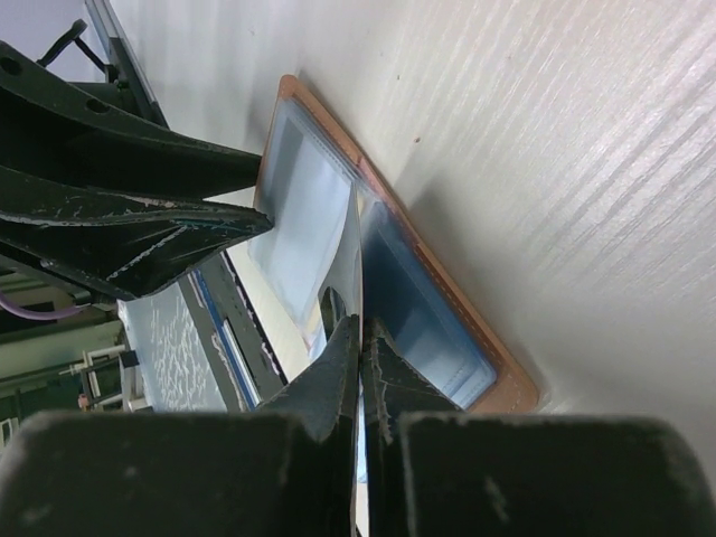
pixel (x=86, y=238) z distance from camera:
0.209 m
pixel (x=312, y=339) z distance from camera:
0.222 m
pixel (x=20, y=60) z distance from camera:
0.200 m
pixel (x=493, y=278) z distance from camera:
0.133 m
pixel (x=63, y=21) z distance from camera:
0.653 m
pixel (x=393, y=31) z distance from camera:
0.152 m
